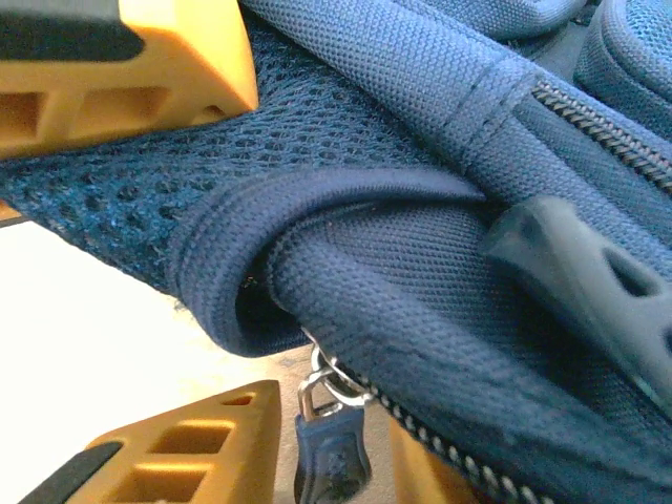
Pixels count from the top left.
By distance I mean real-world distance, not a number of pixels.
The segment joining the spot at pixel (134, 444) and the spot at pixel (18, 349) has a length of 11.2 cm.
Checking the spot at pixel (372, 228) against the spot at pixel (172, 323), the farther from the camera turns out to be the spot at pixel (172, 323).
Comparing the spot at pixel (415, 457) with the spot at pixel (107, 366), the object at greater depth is the spot at pixel (107, 366).
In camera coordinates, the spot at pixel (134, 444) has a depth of 6.4 cm.
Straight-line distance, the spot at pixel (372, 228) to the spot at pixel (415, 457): 4.0 cm.
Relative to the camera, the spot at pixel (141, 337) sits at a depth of 14.8 cm.
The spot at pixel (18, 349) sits 14.4 cm from the camera.
